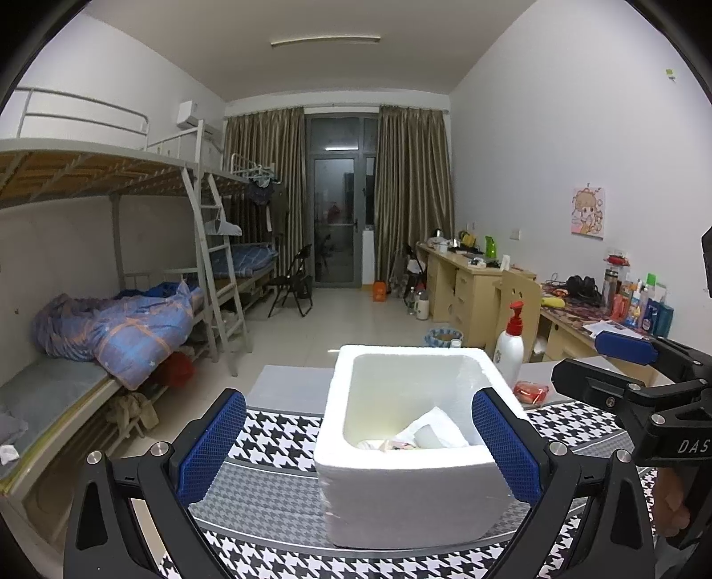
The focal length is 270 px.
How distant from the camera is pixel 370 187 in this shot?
367.1cm

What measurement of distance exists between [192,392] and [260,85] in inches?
154.53

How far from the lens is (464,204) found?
10.382 feet

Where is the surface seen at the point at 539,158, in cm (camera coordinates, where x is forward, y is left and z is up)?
(152.2, -138.4, 116.3)

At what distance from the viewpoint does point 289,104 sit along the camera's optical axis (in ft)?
10.170

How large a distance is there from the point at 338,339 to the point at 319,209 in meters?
2.225

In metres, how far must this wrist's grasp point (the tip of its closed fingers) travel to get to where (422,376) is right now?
0.202

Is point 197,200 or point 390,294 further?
point 390,294

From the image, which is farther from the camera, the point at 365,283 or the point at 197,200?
the point at 365,283

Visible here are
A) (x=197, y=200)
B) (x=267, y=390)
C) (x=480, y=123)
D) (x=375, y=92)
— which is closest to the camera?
(x=267, y=390)

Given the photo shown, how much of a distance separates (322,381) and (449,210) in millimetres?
3666

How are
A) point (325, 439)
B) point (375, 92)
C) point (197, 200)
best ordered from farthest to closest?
point (375, 92)
point (197, 200)
point (325, 439)

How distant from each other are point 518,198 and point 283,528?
2.554 metres

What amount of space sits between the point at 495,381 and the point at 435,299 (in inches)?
101.58

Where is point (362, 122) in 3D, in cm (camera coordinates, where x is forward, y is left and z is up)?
(333.3, -5.1, 273.8)

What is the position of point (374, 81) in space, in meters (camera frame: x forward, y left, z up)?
(2.849, -0.224, 3.209)

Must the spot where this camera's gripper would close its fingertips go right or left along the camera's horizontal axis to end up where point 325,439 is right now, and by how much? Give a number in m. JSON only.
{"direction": "left", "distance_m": 0.024}

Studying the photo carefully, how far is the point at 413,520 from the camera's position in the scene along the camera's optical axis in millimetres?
179

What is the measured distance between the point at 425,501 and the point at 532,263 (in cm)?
218.7

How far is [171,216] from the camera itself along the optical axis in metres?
2.417

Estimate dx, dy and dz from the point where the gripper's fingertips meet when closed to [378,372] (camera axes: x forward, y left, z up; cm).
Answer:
(18.3, -2.4, -3.8)

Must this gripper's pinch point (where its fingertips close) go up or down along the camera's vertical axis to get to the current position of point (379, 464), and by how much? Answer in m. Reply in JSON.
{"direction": "down", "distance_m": 0.066}

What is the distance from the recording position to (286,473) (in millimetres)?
311

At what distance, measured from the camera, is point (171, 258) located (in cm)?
249.3

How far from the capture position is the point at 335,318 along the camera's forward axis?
2.950 m

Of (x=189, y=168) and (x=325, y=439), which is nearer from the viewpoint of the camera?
(x=325, y=439)

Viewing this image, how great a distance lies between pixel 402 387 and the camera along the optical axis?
319 mm
